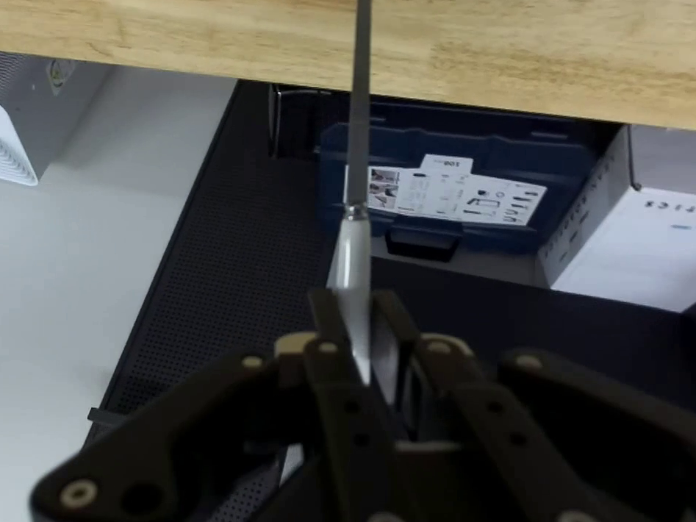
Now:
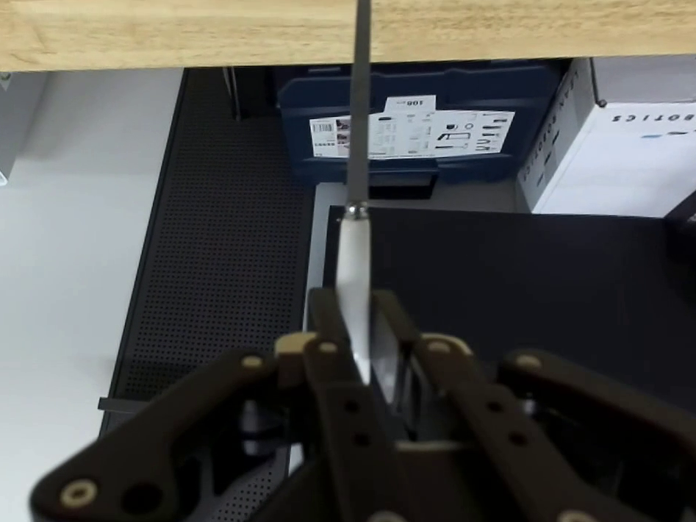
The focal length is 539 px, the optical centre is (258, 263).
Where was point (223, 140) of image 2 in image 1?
[255, 176]
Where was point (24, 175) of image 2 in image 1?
[56, 180]
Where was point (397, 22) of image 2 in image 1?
[466, 64]
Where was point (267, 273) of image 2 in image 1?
[280, 310]
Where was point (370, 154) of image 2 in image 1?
[398, 209]
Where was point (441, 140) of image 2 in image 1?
[470, 204]
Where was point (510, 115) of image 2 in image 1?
[542, 189]
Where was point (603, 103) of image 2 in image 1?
[638, 186]
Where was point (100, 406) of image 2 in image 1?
[90, 416]
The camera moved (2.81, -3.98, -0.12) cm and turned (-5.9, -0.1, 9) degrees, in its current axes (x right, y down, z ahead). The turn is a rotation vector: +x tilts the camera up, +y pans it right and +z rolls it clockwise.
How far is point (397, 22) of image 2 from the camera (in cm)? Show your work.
Match in image 1: (466, 64)
Lens distortion: small
Corrected for the turn = (466, 64) rotated by (5.9, 0.1, -9) degrees = (437, -34)
Disparity in y = -34 − 22 = -56 px
Pixels from centre = -34 − 263 = -297 px
Depth = (focal length × move down − pixels from centre × move ahead) ÷ disparity = (539 × (-3.98) − (-297) × (-0.12)) ÷ (-56) = (-2145.22 − 35.64) ÷ (-56) = -2180.86 ÷ (-56) = 38.9 cm
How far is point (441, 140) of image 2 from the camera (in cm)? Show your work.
Match in image 1: (470, 204)
Lens distortion: small
Corrected for the turn = (470, 204) rotated by (5.9, 0.1, -9) degrees = (459, 114)
Disparity in y = 114 − 140 = -26 px
Pixels from centre = 114 − 263 = -149 px
Depth = (focal length × move down − pixels from centre × move ahead) ÷ disparity = (539 × (-3.98) − (-149) × (-0.12)) ÷ (-26) = (-2145.22 − 17.88) ÷ (-26) = -2163.1 ÷ (-26) = 83.2 cm
